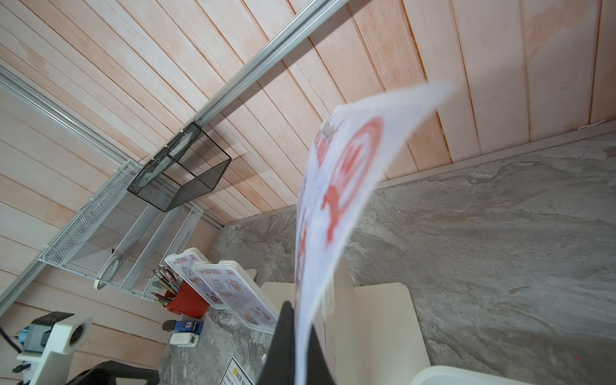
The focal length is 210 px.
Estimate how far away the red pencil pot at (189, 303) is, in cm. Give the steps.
Actual size ~ 10.8 cm
Opposite edges: (176, 295), (204, 314)
Apparent size = sqrt((204 - 176)**2 + (314 - 295)**2) = 34 px
Distance = focal length * actual size / apparent size = 210 * 10.8 / 34 = 66.7 cm
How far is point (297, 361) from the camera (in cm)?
6.2
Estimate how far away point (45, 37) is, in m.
0.53
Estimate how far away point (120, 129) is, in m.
0.72
